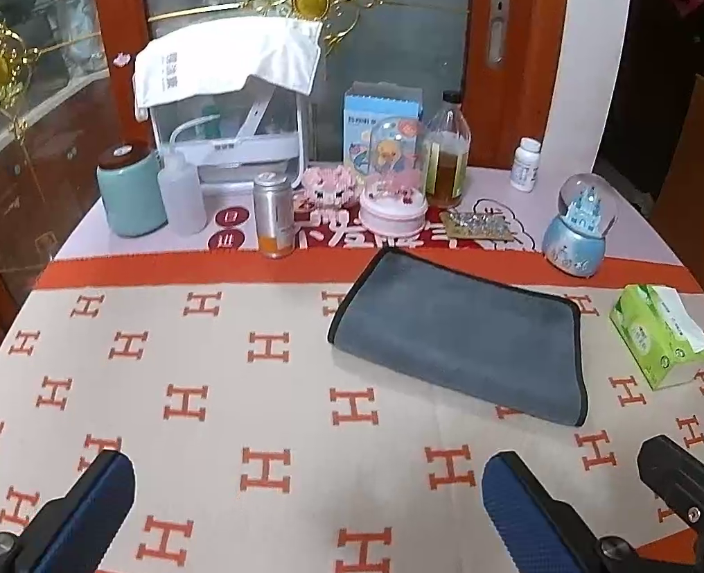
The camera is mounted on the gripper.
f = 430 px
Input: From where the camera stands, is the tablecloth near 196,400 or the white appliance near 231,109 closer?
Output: tablecloth
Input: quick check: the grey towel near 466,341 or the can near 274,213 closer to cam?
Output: grey towel
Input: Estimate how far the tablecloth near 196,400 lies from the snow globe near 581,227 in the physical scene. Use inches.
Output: 22.5
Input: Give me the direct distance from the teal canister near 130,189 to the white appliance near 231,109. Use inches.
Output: 8.0
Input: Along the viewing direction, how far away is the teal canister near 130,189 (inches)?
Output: 22.5
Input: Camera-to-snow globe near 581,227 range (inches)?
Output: 22.5
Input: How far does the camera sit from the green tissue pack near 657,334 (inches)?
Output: 17.3
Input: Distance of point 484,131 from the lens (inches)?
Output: 32.9
